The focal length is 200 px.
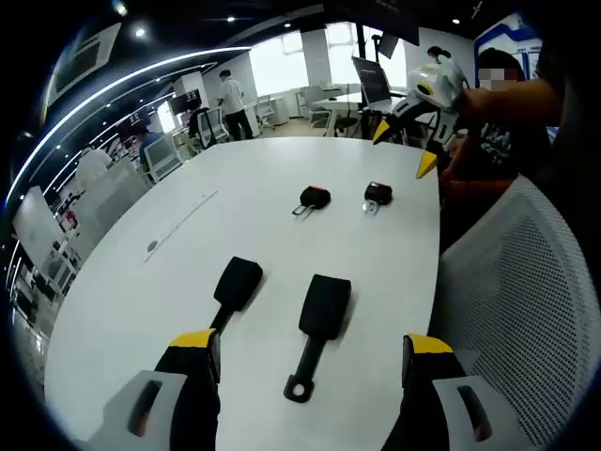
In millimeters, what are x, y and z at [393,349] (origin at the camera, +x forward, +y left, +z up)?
(143, -75, -97)

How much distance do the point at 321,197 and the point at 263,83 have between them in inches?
157.76

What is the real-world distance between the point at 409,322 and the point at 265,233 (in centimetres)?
18.8

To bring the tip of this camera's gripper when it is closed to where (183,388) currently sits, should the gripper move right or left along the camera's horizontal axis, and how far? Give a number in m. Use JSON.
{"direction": "left", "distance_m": 0.053}

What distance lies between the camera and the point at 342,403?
121mm

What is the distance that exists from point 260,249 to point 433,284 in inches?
7.63

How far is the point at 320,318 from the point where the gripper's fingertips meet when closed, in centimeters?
2.9

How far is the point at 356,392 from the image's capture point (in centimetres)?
12.5

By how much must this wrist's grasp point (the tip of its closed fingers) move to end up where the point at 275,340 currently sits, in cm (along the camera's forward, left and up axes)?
(4.6, 3.3, -3.4)

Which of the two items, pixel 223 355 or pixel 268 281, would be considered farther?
pixel 268 281

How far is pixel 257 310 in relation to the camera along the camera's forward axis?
18.1cm

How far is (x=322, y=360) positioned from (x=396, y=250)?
0.135 metres

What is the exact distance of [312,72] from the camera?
2.454 metres

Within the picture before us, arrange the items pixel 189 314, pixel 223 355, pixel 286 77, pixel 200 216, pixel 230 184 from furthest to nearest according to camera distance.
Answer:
pixel 286 77 → pixel 230 184 → pixel 200 216 → pixel 189 314 → pixel 223 355

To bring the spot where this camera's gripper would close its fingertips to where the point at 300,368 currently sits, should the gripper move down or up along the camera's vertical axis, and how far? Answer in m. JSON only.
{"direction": "down", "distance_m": 0.049}

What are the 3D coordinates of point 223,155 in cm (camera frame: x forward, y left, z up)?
(40.3, 19.5, 19.1)

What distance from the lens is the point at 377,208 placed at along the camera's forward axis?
0.242m

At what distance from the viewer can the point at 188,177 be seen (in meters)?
0.371

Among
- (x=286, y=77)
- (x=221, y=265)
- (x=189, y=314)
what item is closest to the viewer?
(x=189, y=314)

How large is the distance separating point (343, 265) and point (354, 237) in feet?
0.125

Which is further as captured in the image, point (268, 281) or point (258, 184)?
point (258, 184)

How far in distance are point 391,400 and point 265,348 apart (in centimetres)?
12.2

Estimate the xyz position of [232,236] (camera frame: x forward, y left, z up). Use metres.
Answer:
(0.243, 0.097, 0.002)

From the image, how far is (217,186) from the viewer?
1.053 feet

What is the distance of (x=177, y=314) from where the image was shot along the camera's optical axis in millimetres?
183

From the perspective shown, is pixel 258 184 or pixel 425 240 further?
pixel 258 184

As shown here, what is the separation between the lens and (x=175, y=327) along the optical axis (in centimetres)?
17.3
